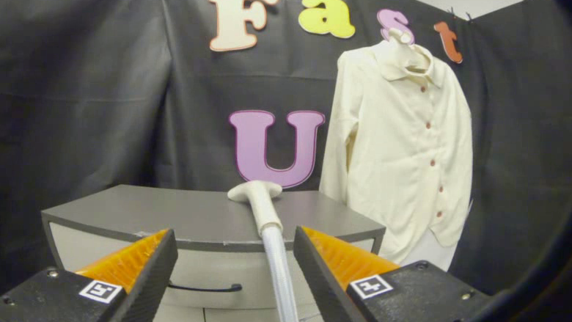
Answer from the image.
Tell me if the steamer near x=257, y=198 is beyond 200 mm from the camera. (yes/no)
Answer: Yes.
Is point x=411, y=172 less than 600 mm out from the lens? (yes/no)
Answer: Yes.
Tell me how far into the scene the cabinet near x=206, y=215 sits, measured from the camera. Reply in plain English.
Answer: The cabinet near x=206, y=215 sits about 368 mm away.
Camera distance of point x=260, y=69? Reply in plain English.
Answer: Maybe 755 mm.
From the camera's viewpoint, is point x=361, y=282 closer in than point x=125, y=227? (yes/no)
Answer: Yes.
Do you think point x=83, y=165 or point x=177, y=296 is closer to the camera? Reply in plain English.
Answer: Point x=177, y=296 is nearer the lens.
